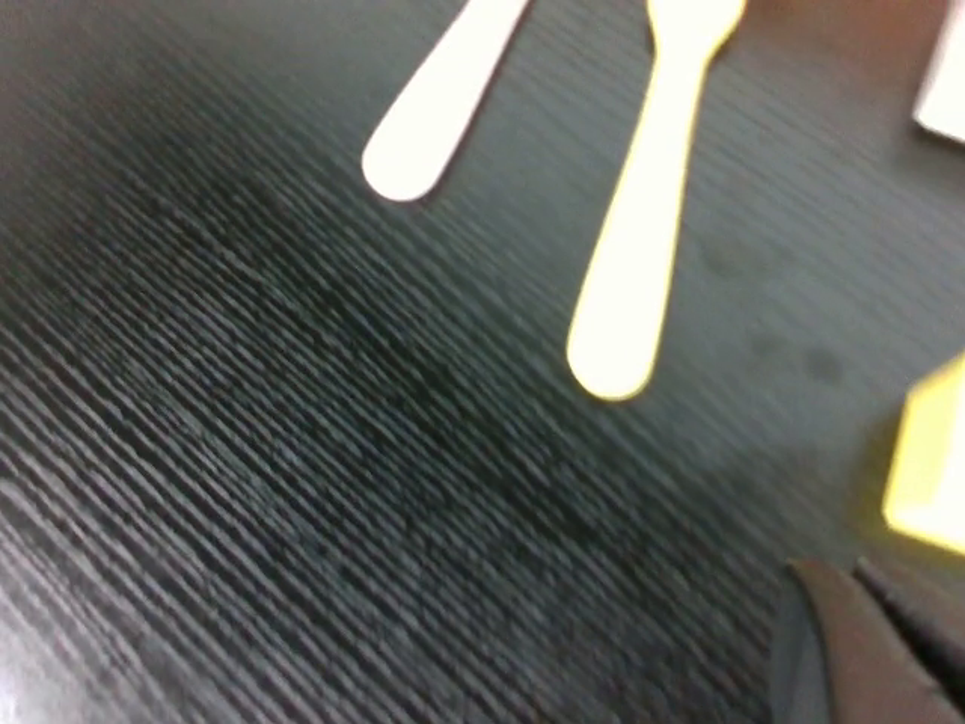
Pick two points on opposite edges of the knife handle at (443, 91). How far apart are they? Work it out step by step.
True size ≈ 2.3 cm
Endpoints: (413, 74), (476, 110)
Apparent size = sqrt((476 - 413)^2 + (110 - 74)^2) = 73 px
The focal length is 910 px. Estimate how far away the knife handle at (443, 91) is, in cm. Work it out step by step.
Depth = focal length * true size / apparent size = 910 * 2.3 / 73 = 28.7 cm
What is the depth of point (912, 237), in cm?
26.7
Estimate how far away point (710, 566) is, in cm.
24.7
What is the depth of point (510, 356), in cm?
26.3
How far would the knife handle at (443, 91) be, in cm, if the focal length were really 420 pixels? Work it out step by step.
Depth = focal length * true size / apparent size = 420 * 2.3 / 73 = 13.2 cm
